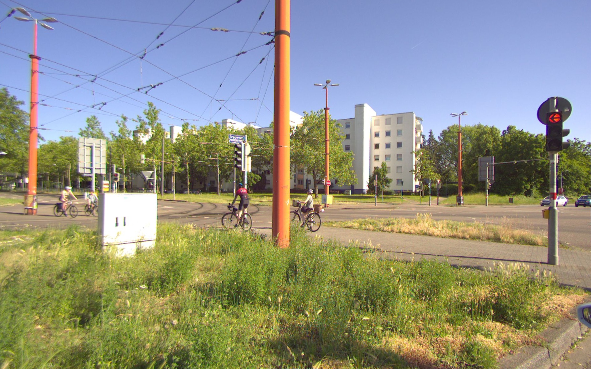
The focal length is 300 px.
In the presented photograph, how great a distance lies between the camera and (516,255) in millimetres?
7179

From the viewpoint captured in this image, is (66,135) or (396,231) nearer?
(396,231)

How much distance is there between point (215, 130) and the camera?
53.2 metres

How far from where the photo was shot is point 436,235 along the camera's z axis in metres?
10.4

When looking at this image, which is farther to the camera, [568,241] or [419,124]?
[419,124]

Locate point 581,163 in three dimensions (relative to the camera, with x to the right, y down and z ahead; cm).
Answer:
(6592, -517, 7040)

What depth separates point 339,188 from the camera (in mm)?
77222

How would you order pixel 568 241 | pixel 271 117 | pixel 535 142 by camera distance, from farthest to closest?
pixel 535 142, pixel 568 241, pixel 271 117

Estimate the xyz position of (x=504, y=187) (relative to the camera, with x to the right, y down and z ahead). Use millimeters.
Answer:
(39144, 105, 57279)

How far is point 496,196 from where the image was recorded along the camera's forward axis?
55.6 metres

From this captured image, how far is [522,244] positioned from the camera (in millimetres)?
8626

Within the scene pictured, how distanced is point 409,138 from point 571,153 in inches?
1488

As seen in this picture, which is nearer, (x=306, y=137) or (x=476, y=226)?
(x=476, y=226)

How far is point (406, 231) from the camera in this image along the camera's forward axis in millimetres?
11281

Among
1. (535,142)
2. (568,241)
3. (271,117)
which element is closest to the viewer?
(271,117)

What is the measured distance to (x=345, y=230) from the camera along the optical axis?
11.4 m

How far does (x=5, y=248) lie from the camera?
23.3ft

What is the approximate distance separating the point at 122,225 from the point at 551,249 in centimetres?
1079

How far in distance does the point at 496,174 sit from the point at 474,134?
82.1 ft

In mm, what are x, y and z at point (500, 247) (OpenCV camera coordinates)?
(5440, 1570, 8113)

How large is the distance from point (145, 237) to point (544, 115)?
9.29m

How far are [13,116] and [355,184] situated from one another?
2692 inches

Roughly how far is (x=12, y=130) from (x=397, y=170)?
80295 millimetres
